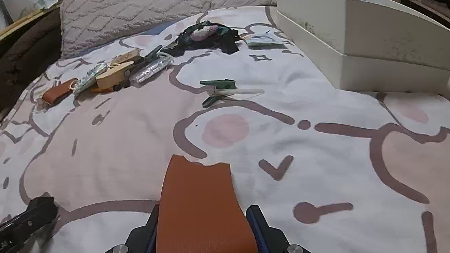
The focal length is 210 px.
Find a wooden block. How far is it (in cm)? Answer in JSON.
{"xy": [113, 76], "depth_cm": 33.5}
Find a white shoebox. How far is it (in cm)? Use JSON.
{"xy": [369, 43], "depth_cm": 15.8}
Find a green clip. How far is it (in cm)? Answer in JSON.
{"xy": [221, 84], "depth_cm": 23.8}
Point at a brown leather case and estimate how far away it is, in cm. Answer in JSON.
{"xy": [206, 246], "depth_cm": 8.5}
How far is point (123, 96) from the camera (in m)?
0.303
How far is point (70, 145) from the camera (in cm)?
24.6
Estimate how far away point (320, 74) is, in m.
0.239
